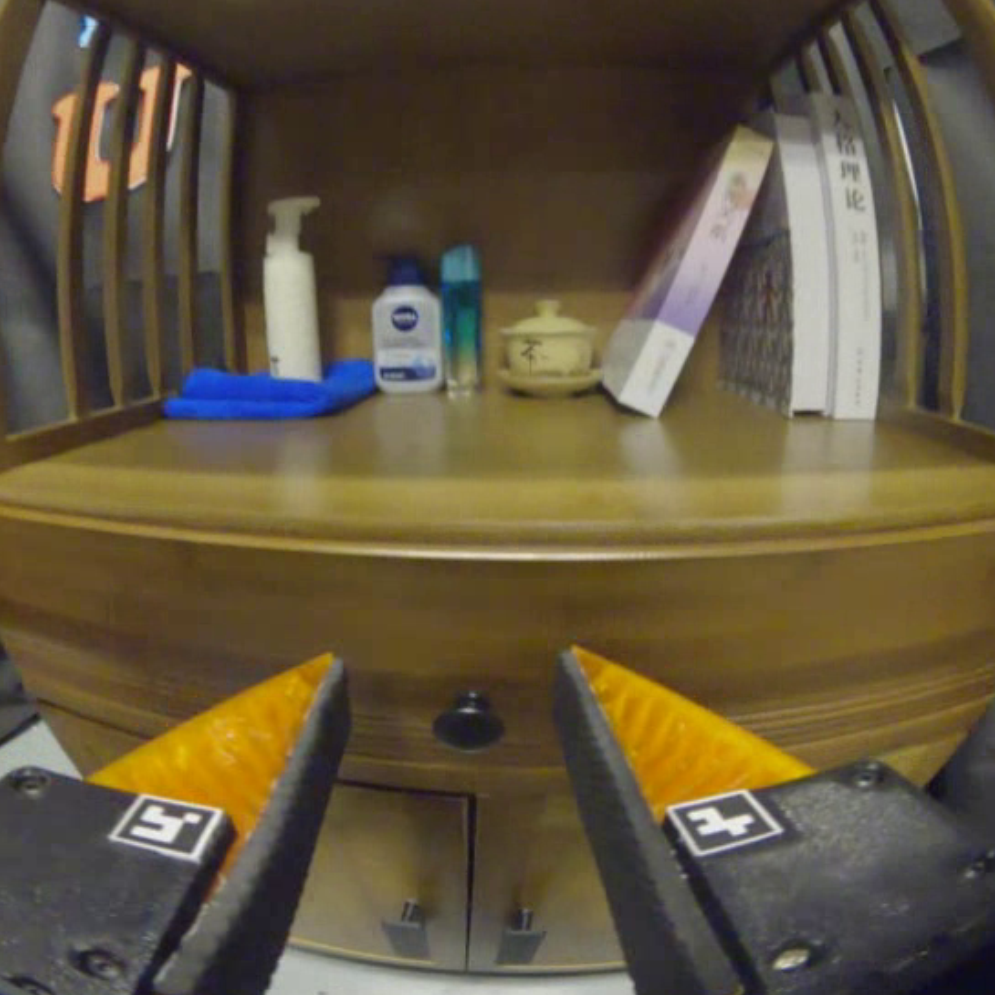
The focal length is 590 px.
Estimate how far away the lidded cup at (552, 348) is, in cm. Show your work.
Physical span ≈ 7.6 cm
Edges: (504, 348), (599, 348)
Span in pixels = 599 - 504 = 95 px
Distance from the camera = focal length * physical span / span in pixels = 590 * 7.6 / 95 = 47.2 cm
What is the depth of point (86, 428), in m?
0.33
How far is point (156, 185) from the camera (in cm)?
38.9
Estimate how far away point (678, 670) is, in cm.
18.4
